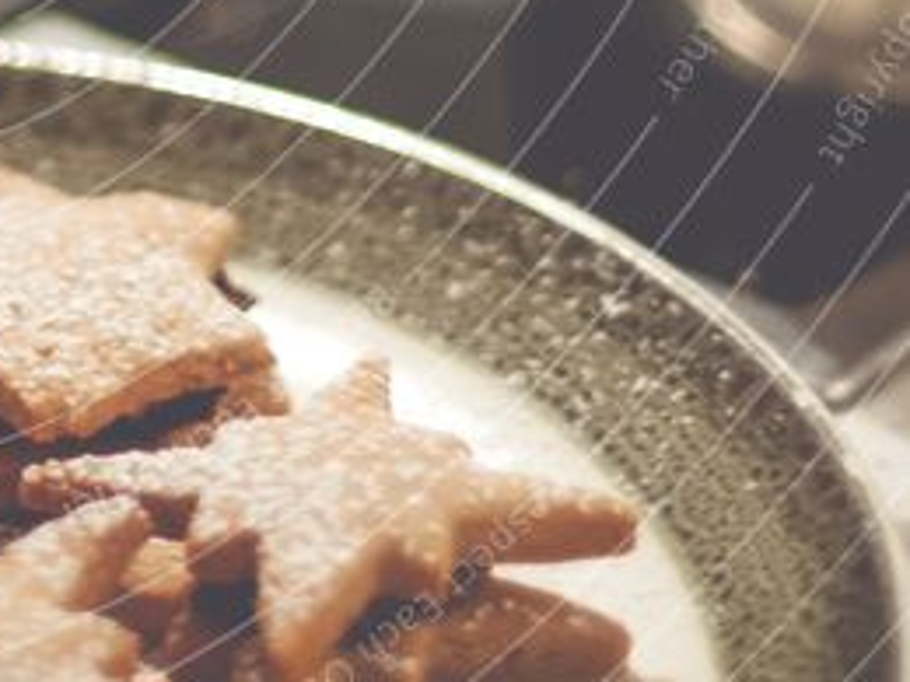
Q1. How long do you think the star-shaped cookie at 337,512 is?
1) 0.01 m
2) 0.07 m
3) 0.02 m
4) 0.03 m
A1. 2

